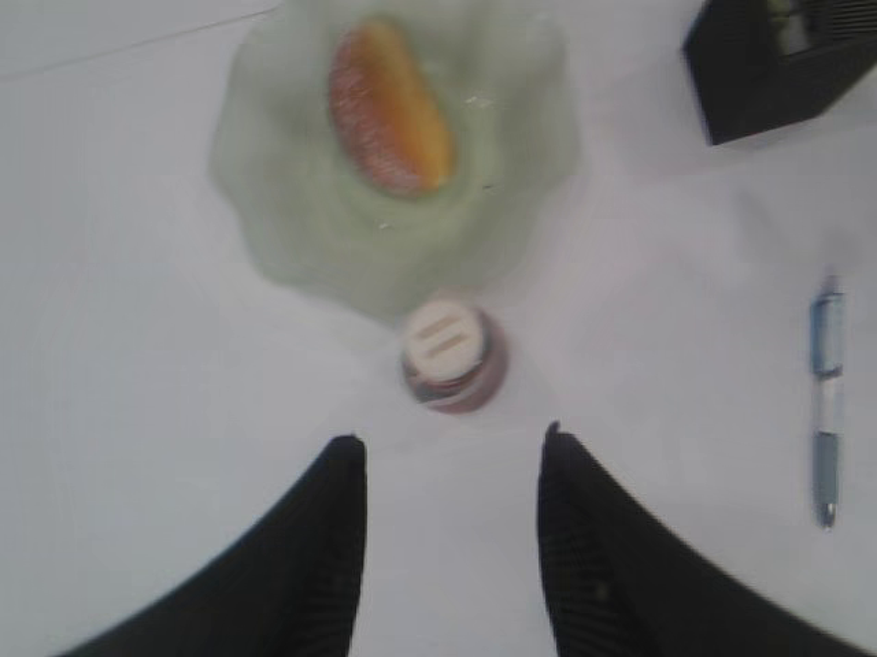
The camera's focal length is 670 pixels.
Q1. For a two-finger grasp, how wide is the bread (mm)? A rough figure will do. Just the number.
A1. 63

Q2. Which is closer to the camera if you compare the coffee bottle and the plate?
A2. coffee bottle

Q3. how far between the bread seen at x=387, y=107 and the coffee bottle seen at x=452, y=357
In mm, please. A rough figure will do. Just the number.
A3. 190

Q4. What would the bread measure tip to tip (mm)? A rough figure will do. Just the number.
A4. 108

